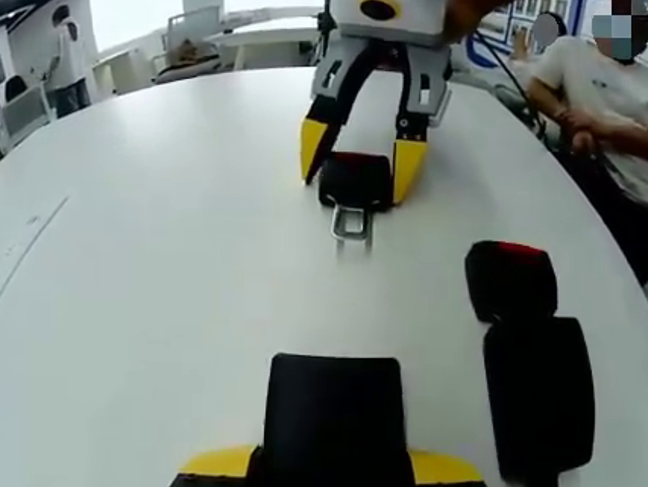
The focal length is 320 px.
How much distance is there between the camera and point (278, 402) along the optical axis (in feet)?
0.331

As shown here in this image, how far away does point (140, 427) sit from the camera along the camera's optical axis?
0.383ft

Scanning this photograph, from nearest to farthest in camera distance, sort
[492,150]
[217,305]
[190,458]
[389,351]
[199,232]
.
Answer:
[190,458] → [389,351] → [217,305] → [199,232] → [492,150]

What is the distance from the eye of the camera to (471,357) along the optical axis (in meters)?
0.145

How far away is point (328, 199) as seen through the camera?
0.226m

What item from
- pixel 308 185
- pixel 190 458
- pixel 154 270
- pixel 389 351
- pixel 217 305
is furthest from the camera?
pixel 308 185

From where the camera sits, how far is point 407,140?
0.722ft

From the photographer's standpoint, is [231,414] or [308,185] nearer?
[231,414]

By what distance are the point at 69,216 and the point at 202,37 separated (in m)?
2.538

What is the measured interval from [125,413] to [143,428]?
0.047 ft

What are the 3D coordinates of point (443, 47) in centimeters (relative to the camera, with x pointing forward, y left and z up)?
(20.6, -9.0, 15.8)

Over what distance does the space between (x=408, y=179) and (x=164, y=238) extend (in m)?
0.180

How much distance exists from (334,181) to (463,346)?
0.137 meters

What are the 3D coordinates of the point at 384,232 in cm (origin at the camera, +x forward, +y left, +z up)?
(21.3, -4.0, 0.8)

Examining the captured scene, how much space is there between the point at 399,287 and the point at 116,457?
0.178m

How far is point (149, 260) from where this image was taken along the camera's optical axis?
0.648ft

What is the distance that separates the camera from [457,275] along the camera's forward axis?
18.6cm

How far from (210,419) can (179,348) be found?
0.144 ft

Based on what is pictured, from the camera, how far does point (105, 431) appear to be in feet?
0.369

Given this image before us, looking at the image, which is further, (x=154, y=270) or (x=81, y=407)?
(x=154, y=270)

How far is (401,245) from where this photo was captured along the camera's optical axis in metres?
0.205

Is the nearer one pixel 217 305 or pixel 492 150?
pixel 217 305

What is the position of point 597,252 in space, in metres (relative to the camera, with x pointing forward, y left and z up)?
(0.211, -0.242, 0.005)
